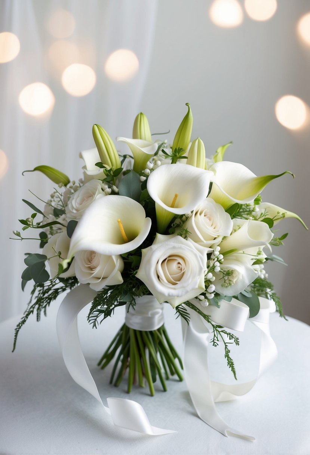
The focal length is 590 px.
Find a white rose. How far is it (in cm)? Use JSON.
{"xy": [173, 269], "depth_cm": 62.9}
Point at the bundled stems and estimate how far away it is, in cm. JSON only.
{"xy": [142, 357], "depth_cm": 79.9}
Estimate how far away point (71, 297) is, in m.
0.732
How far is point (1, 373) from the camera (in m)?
0.804
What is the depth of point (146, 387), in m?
0.801
